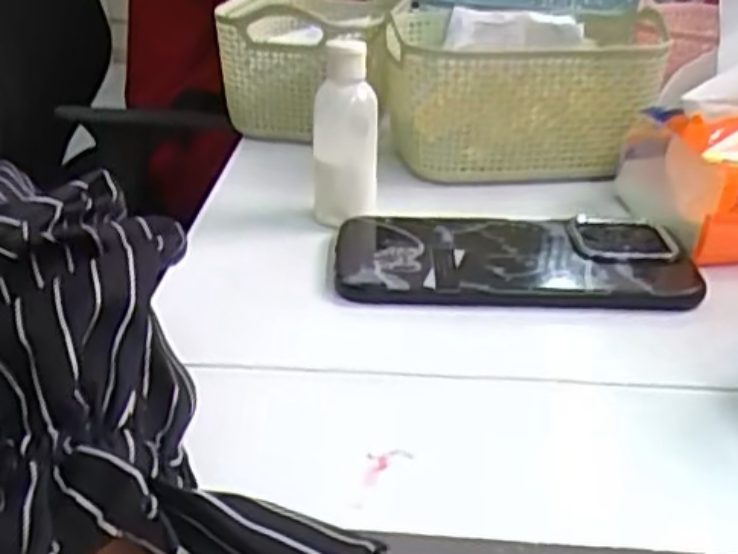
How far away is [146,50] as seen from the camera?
1214 millimetres

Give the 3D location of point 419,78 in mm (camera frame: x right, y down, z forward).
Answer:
(29, -114, 520)

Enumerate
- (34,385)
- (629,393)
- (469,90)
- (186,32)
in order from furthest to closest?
(186,32), (469,90), (629,393), (34,385)

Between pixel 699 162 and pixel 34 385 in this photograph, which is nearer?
pixel 34 385

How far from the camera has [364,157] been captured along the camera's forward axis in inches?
18.14

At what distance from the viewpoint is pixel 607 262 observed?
0.429 metres

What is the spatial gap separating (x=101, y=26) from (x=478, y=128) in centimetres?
113.7

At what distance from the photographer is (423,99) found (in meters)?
0.526

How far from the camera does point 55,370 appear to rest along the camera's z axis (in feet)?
0.760

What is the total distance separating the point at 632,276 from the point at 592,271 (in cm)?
1.9

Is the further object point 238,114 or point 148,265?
point 238,114

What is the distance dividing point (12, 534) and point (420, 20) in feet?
1.561

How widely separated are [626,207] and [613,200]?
0.040 ft

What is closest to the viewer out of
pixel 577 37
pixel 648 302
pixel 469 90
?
pixel 648 302

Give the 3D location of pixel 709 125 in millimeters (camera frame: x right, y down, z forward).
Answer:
(169, -75, 450)

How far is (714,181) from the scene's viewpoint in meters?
0.435

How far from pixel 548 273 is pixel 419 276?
0.199 feet

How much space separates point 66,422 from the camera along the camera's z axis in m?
0.229

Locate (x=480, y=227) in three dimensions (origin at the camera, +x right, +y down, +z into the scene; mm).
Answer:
(57, -25, 462)

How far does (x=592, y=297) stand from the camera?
1.336 feet

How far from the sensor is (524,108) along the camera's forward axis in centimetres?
51.2

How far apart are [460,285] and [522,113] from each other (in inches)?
5.72

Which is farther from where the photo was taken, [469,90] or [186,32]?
[186,32]
